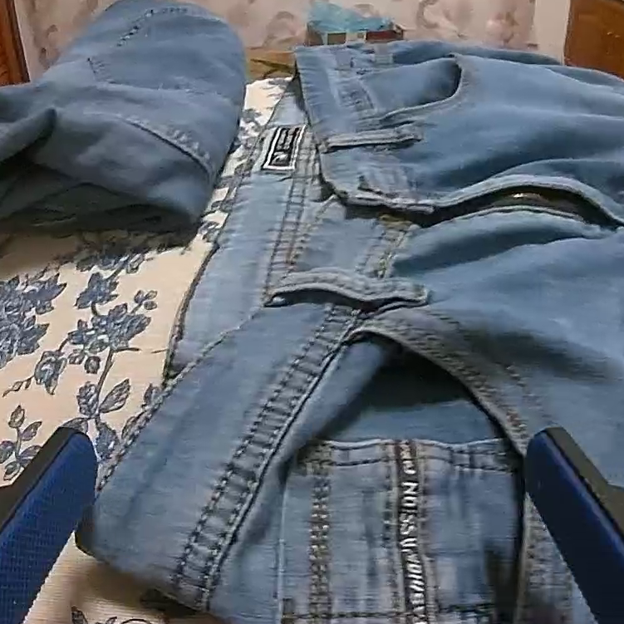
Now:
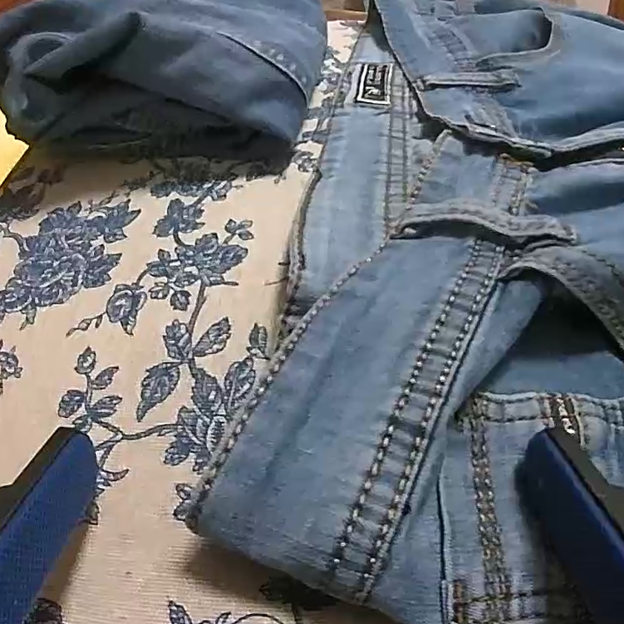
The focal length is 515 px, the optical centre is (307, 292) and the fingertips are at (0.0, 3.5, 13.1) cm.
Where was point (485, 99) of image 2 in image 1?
[384, 156]
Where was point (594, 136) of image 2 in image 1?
[484, 186]
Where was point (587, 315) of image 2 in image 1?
[436, 368]
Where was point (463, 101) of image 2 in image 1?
[361, 161]
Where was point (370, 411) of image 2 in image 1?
[213, 459]
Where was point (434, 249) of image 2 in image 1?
[294, 316]
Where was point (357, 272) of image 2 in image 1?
[223, 341]
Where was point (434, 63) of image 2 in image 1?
[340, 123]
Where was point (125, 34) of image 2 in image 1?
[45, 128]
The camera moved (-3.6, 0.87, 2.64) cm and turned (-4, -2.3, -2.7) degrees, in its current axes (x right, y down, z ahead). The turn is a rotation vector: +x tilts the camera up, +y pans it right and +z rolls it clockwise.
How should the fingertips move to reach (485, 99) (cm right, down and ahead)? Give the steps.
Same point in image 1: (384, 156)
Lens distortion: too large to triangulate
Depth ≈ 24.8 cm
Right of the camera ≈ 9.4 cm
Down from the camera ≈ -10.3 cm
Offset = (right, down, depth) − fingertips = (9.4, -10.3, 24.8) − (0.0, 3.5, 13.1) = (9.4, -13.8, 11.7) cm
Between the fingers? no
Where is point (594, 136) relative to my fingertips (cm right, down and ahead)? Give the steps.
Same point in image 1: (484, 186)
Lens distortion: too large to triangulate
Depth ≈ 20.2 cm
Right of the camera ≈ 13.2 cm
Down from the camera ≈ -7.2 cm
Offset = (right, down, depth) − fingertips = (13.2, -7.2, 20.2) − (0.0, 3.5, 13.1) = (13.2, -10.7, 7.1) cm
Between the fingers? no
